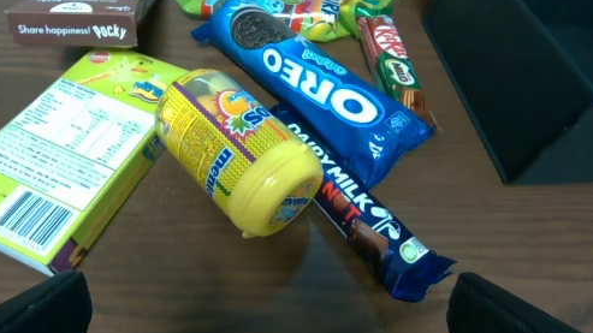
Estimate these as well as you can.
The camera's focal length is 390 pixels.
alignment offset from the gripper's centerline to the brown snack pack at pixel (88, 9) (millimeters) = 112 left, 47 up
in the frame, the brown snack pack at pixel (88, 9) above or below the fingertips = above
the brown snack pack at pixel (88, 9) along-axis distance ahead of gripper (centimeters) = 19
